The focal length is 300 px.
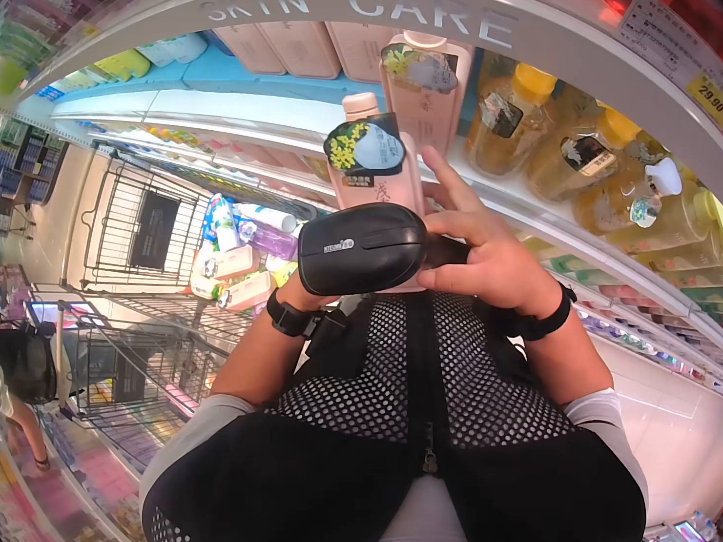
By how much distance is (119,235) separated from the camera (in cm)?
74.0

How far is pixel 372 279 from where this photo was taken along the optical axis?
0.21 m

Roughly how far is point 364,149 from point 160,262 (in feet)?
3.12

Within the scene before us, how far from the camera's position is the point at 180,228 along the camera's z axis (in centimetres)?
93.6

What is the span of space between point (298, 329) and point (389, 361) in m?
0.14

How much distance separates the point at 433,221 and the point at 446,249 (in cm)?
2.7

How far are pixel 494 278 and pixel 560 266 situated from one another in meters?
0.48

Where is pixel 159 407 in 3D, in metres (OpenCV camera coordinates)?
(-0.884, 0.607, 0.994)

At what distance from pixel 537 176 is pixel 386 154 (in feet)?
0.72

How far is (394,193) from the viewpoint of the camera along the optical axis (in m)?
0.26

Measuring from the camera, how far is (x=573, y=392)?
0.25 m

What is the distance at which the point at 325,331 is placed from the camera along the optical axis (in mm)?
354

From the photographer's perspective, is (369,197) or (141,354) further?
(141,354)

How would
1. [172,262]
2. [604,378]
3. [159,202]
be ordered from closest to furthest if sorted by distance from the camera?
[604,378] → [159,202] → [172,262]

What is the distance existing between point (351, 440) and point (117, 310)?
2260 mm

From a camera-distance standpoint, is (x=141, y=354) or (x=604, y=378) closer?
(x=604, y=378)

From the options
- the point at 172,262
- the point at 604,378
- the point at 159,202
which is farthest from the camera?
the point at 172,262

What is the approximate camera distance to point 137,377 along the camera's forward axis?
849 millimetres

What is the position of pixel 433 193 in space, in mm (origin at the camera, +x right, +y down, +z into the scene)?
(76, -81, 301)

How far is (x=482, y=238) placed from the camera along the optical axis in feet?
0.76

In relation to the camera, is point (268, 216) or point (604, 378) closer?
point (604, 378)

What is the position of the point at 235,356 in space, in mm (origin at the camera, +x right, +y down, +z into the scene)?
(-162, 112, 352)

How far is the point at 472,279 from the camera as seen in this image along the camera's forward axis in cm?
22.6
